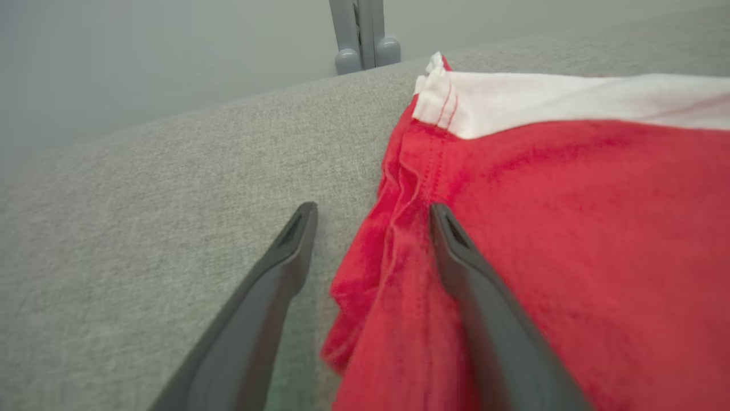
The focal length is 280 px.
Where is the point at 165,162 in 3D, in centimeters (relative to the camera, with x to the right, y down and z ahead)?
(-10.3, -1.8, 14.0)

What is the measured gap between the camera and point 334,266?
0.316 ft

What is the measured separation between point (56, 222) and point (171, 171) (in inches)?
2.22

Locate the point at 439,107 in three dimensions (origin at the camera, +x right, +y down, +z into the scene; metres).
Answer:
(0.036, -0.043, 0.132)

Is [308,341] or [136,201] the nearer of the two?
[308,341]

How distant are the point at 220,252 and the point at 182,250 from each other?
0.016m

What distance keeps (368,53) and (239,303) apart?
451mm

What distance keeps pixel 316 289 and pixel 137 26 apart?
1.421 ft

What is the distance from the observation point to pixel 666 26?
0.195m

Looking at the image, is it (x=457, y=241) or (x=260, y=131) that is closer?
(x=457, y=241)

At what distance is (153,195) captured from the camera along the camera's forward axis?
125mm

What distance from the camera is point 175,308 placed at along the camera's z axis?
92 millimetres

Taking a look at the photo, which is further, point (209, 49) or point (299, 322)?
point (209, 49)

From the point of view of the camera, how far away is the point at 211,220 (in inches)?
4.43

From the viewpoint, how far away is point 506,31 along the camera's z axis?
1.492 ft

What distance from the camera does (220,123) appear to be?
16.0 centimetres

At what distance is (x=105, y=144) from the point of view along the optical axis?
6.39 inches
